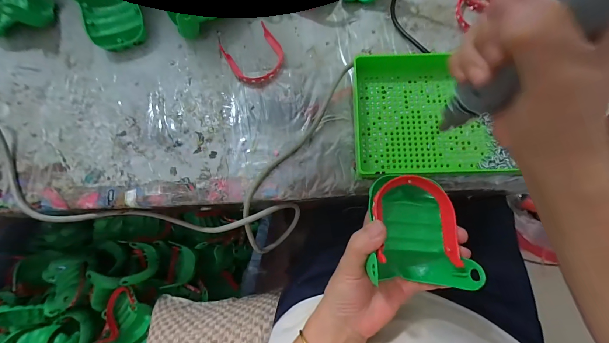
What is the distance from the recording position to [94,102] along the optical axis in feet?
1.182

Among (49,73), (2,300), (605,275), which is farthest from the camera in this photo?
(2,300)

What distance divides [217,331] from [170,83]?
39.5cm

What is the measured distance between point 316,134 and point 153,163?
211mm

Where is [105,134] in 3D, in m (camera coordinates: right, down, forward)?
(-0.260, -0.048, 0.347)

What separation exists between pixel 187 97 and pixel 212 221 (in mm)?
335

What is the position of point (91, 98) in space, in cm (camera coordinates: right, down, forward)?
(-28.9, -9.9, 36.1)

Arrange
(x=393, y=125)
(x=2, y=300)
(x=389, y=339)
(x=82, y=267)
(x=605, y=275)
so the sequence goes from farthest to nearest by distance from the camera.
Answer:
1. (x=2, y=300)
2. (x=82, y=267)
3. (x=393, y=125)
4. (x=389, y=339)
5. (x=605, y=275)

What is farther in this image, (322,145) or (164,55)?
(164,55)

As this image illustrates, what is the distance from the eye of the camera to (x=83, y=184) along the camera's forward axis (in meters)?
0.332

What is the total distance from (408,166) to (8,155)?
495 millimetres

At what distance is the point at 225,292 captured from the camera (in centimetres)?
62.1

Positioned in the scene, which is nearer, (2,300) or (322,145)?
(322,145)

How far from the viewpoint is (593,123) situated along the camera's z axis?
0.140m

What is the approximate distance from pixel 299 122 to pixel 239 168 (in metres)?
0.097

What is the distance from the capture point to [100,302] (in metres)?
0.526

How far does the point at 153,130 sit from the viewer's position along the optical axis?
349 millimetres

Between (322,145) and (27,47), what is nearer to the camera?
(322,145)

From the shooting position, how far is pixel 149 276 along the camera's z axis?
53.9 cm

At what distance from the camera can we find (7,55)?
37.4cm

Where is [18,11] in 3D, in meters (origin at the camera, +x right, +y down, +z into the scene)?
(-0.376, -0.210, 0.350)

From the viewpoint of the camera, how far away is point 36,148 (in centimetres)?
34.1

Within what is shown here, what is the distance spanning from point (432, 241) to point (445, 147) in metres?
0.128
